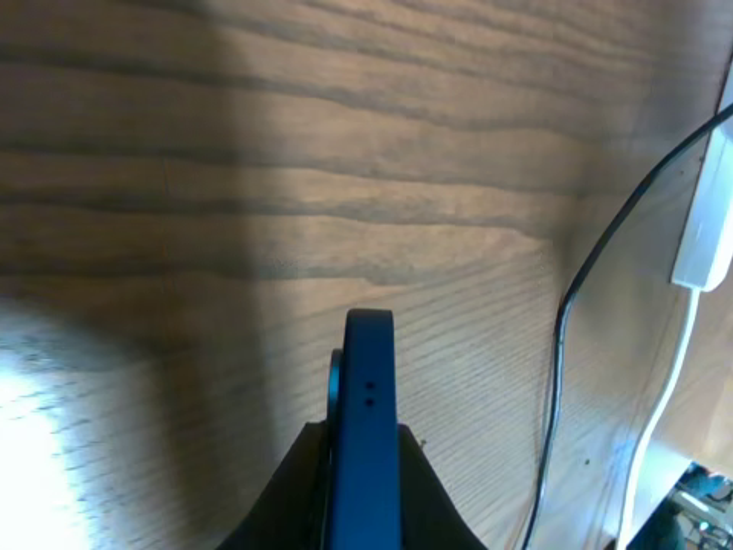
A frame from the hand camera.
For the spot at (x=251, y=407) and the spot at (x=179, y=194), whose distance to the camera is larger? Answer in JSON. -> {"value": "spot at (x=251, y=407)"}
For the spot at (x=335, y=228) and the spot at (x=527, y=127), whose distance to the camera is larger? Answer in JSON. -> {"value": "spot at (x=527, y=127)"}
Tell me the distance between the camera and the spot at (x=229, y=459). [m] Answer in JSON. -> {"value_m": 0.14}
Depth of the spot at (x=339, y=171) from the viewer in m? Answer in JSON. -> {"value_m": 0.14}
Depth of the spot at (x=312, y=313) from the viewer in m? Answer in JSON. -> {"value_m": 0.14}
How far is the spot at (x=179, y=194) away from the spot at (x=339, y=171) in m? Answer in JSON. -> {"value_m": 0.04}
